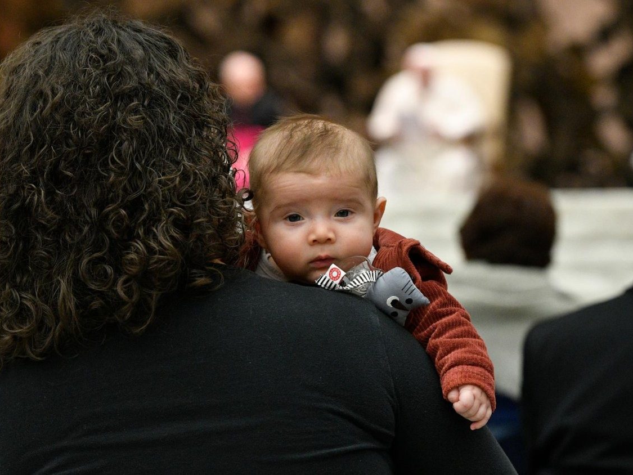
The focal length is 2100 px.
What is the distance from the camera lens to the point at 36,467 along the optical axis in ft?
10.8

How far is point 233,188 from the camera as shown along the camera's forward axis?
11.2 feet

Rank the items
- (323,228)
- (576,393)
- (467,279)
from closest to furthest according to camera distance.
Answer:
(323,228) < (576,393) < (467,279)

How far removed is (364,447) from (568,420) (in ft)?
8.10

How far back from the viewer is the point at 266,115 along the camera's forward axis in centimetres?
1914

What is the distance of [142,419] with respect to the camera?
10.5 feet

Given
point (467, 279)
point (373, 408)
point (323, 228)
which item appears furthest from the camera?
point (467, 279)

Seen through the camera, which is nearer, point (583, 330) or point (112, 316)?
point (112, 316)

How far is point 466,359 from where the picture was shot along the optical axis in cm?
336

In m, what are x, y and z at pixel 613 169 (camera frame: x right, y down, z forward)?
(3.89, -0.90, 27.60)

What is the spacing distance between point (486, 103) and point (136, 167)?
2001cm

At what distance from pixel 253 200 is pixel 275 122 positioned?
0.85ft

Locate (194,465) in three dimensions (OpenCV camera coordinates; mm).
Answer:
(-184, 344, 3177)

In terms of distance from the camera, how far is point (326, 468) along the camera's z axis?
3.17 m

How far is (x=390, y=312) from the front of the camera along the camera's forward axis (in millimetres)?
3444

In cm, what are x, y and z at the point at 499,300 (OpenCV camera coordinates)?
(67, 23, 773)

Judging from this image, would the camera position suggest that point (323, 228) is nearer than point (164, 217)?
No

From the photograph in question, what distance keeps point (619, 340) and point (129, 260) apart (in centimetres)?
251

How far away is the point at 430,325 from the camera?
352 cm

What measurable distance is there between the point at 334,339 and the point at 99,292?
366 mm

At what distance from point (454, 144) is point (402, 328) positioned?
661 inches

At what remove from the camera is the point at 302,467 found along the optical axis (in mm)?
3166

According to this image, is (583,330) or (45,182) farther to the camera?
(583,330)
